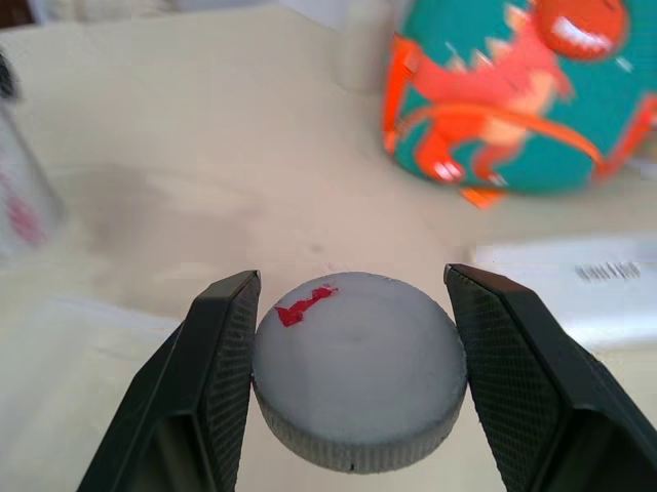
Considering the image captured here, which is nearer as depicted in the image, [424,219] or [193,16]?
[424,219]

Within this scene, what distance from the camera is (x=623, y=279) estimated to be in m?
0.311

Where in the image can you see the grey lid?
[355, 361]

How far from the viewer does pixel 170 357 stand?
0.064 meters

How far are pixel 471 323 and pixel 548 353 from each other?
2.6 cm

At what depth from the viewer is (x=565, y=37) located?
1.144 feet

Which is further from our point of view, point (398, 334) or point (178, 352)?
point (398, 334)

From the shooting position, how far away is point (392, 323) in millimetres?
90

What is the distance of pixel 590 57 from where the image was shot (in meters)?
0.352

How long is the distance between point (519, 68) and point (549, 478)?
385 mm

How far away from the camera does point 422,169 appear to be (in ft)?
1.333

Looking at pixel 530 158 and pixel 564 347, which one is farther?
pixel 530 158

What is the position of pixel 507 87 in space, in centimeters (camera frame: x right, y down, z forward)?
(16.9, -14.1, 36.9)

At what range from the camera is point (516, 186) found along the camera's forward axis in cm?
40.9

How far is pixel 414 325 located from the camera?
9.0cm

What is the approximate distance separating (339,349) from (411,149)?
1.148ft

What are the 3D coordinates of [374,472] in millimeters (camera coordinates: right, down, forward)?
(9, 42, 73)
